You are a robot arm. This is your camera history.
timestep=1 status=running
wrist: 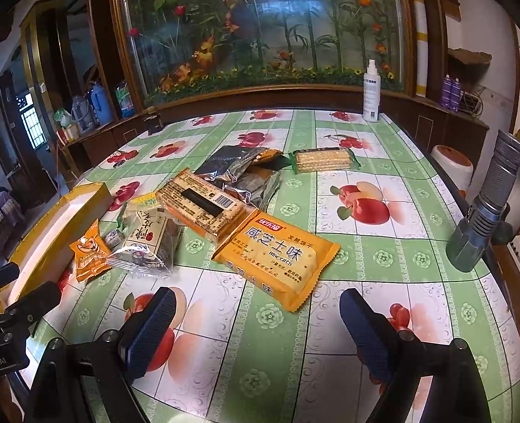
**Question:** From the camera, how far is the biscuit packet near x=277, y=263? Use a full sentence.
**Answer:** The biscuit packet near x=277, y=263 is at a depth of 18.5 centimetres.

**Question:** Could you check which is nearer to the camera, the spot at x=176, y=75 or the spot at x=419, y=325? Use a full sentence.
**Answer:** The nearer to the camera, of the spot at x=176, y=75 and the spot at x=419, y=325, is the spot at x=419, y=325.

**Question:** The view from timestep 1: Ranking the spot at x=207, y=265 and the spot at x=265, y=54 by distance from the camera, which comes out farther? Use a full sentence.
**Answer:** For the spot at x=207, y=265 versus the spot at x=265, y=54, the deeper object is the spot at x=265, y=54.

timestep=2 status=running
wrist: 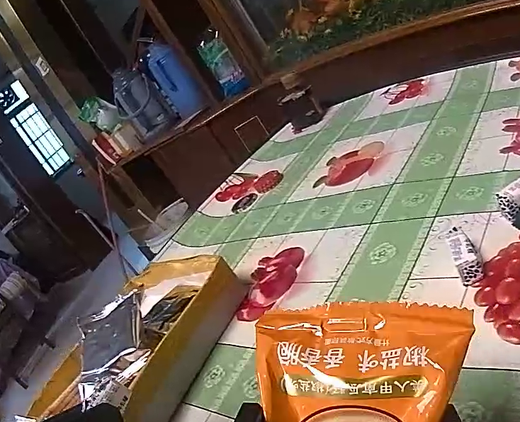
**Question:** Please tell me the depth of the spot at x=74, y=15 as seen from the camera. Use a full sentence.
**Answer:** The estimated depth of the spot at x=74, y=15 from the camera is 211.1 centimetres.

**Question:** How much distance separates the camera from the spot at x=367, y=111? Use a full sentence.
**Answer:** From where the picture was taken, the spot at x=367, y=111 is about 62.3 centimetres away.

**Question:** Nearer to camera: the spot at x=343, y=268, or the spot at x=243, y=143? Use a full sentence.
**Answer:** Of the spot at x=343, y=268 and the spot at x=243, y=143, the lower depth value goes to the spot at x=343, y=268.

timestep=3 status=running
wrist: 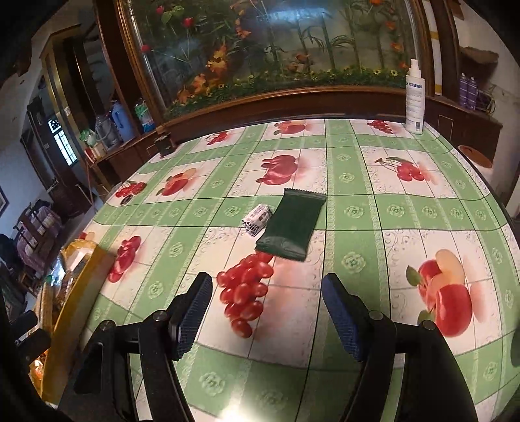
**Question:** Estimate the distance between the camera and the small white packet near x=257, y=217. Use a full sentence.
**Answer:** The camera sees the small white packet near x=257, y=217 at a depth of 20.9 centimetres.

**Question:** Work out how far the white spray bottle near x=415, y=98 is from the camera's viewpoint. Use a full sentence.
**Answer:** In camera coordinates, the white spray bottle near x=415, y=98 has a depth of 26.1 centimetres.

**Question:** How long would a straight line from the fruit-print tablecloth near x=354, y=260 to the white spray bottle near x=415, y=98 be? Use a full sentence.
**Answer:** In the real scene, the fruit-print tablecloth near x=354, y=260 and the white spray bottle near x=415, y=98 are separated by 38.2 centimetres, point to point.

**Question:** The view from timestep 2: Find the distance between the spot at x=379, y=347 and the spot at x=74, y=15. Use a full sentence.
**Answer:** The real-world distance between the spot at x=379, y=347 and the spot at x=74, y=15 is approximately 256.5 centimetres.

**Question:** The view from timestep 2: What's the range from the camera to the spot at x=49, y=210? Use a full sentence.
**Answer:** From the lens, the spot at x=49, y=210 is about 367.5 centimetres away.

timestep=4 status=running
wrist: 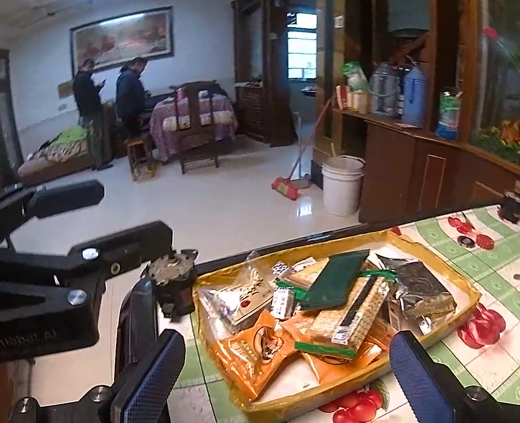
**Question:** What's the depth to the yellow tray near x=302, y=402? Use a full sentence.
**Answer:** From where the picture was taken, the yellow tray near x=302, y=402 is about 18.4 centimetres away.

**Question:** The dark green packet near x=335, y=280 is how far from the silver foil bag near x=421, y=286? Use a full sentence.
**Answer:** The Euclidean distance from the silver foil bag near x=421, y=286 to the dark green packet near x=335, y=280 measures 9.1 centimetres.

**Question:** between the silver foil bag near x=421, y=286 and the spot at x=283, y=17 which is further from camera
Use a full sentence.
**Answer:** Ranking the silver foil bag near x=421, y=286 and the spot at x=283, y=17 by depth, the farther comes out as the spot at x=283, y=17.

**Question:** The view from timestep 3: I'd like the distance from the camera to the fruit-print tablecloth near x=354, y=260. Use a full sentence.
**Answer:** Along the camera's viewing axis, the fruit-print tablecloth near x=354, y=260 is 17.0 centimetres out.

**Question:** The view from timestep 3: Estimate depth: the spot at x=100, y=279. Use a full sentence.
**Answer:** The spot at x=100, y=279 is at a depth of 21.3 centimetres.

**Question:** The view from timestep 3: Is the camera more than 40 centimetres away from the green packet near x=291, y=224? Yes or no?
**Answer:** No

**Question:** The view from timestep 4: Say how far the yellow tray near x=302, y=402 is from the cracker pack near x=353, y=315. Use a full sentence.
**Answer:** The segment joining the yellow tray near x=302, y=402 and the cracker pack near x=353, y=315 has a length of 8.5 centimetres.

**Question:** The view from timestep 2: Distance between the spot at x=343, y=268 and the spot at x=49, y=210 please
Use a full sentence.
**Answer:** The distance from the spot at x=343, y=268 to the spot at x=49, y=210 is 389.4 centimetres.

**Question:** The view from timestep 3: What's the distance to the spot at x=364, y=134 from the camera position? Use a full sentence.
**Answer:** The camera sees the spot at x=364, y=134 at a depth of 34.0 centimetres.

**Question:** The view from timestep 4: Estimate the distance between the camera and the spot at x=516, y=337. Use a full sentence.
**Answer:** The camera is separated from the spot at x=516, y=337 by 23.4 centimetres.

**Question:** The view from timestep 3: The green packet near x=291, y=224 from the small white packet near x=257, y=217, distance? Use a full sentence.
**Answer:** The green packet near x=291, y=224 and the small white packet near x=257, y=217 are 3.6 centimetres apart.

